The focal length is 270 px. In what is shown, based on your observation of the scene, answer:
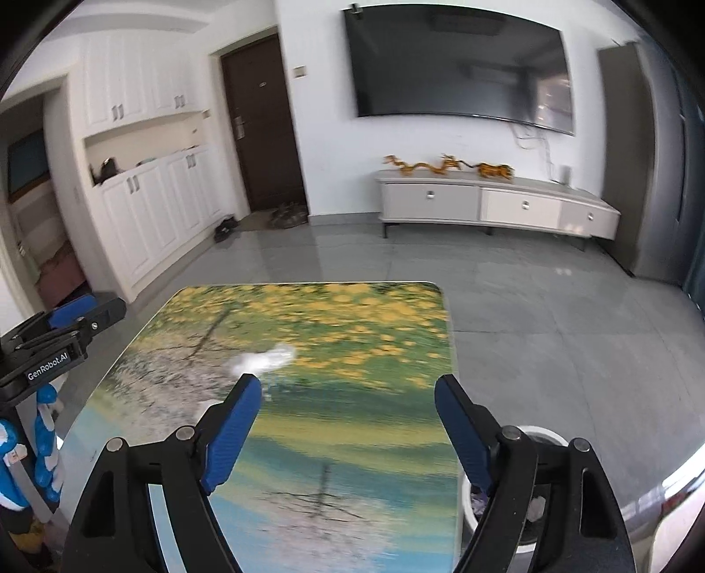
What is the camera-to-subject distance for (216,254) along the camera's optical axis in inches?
77.88

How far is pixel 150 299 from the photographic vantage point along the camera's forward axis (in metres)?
1.588

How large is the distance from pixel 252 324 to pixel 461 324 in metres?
0.855

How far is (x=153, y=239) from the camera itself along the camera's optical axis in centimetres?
173.3

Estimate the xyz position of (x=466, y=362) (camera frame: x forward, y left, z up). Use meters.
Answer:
(0.866, -0.411, -0.192)

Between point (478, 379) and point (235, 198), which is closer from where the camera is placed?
point (478, 379)

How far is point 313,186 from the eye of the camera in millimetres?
1918

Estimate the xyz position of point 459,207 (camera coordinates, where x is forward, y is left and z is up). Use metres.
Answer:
(1.491, -0.685, 0.615)

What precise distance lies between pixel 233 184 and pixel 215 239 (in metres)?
0.727

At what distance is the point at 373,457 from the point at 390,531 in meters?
0.079

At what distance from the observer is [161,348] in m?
0.408

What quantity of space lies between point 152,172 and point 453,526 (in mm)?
2545

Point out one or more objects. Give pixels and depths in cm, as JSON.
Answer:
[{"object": "white bin", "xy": [544, 434], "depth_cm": 36.9}]

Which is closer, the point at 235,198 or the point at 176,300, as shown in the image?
the point at 176,300

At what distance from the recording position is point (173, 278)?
5.870ft

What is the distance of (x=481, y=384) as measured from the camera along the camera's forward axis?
0.785 meters

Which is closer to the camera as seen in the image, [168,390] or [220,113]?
[168,390]

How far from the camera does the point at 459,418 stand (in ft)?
0.271
